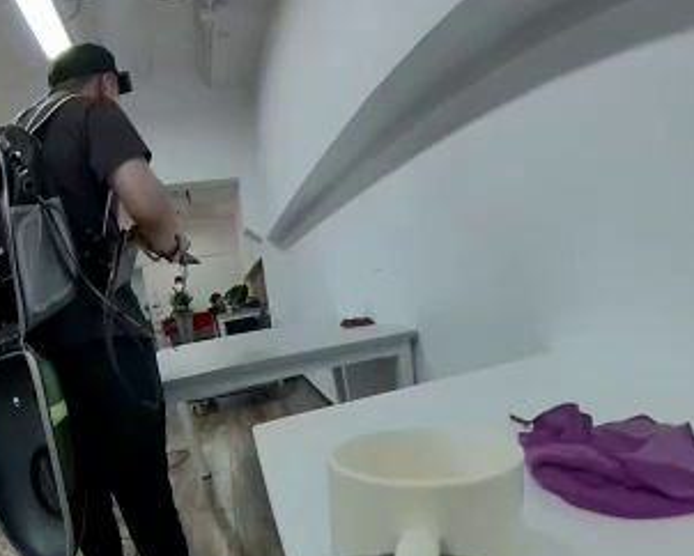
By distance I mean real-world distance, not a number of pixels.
> how far away is the point at (660, 430) from the point at (573, 166)
About 0.508 meters.
> Of the point at (660, 430) and the point at (366, 320), which sits deeper in the scene?
The point at (366, 320).
> Report the depth value at the point at (343, 198).
About 1.763 meters.
